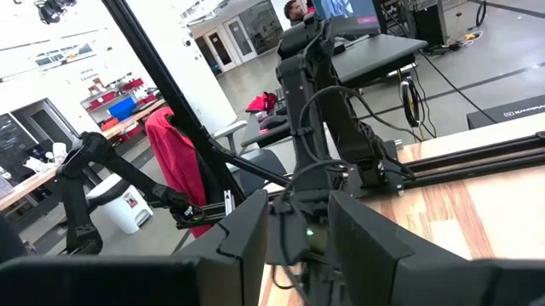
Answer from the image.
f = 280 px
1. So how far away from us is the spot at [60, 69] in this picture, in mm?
4324 mm
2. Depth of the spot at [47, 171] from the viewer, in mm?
2800 mm
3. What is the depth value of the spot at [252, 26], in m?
5.154 m
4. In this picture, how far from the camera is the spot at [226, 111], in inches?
178.8 in
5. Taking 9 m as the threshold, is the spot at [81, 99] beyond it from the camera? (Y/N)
N
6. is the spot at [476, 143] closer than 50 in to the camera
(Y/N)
Y
